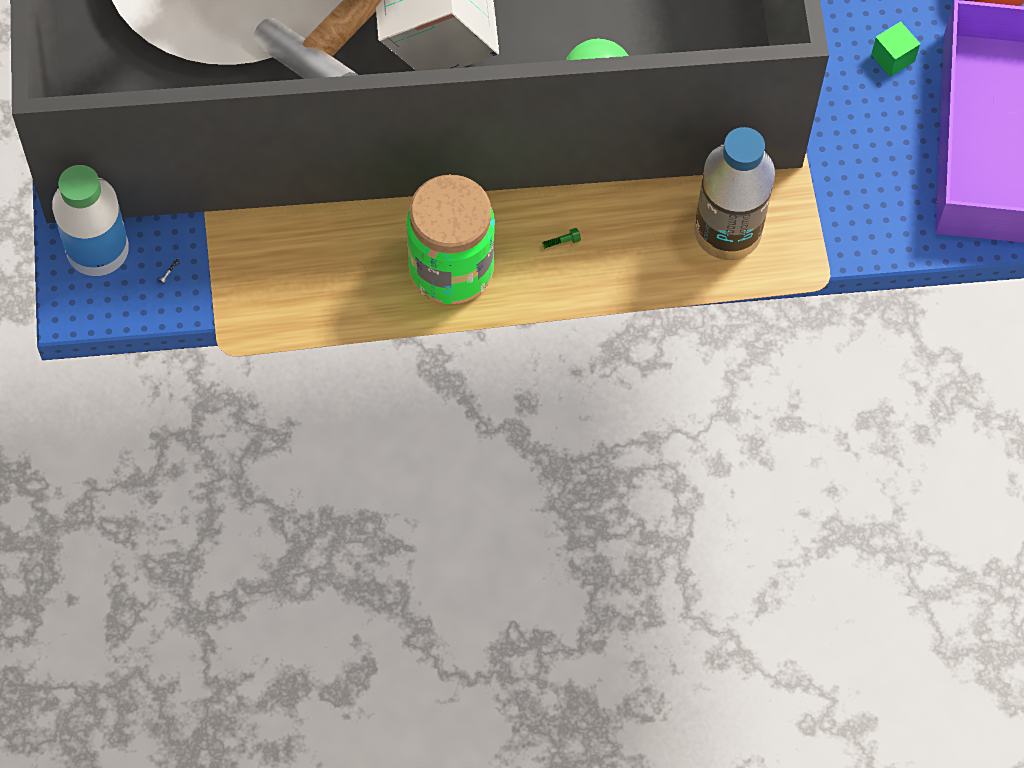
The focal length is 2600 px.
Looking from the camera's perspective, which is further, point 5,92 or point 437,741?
point 5,92

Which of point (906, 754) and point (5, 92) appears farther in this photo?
point (5, 92)

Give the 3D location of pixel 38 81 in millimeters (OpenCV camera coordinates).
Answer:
(-358, -228, 1959)

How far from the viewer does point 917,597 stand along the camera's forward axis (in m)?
2.888

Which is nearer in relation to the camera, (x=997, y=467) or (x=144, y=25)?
(x=144, y=25)

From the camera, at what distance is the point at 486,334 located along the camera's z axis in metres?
3.014

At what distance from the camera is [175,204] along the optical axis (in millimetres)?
2031

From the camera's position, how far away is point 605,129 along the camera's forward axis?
1.985 m

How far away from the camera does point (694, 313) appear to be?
3.029 m

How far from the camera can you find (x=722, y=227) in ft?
6.526

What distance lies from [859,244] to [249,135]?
487mm

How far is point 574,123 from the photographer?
1972mm

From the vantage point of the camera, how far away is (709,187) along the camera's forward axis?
1955 millimetres

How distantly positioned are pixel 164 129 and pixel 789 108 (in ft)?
1.554

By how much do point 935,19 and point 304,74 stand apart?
523mm

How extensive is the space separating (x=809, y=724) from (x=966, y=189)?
36.55 inches

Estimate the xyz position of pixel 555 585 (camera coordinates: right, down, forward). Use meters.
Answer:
(0.048, 0.224, 2.888)
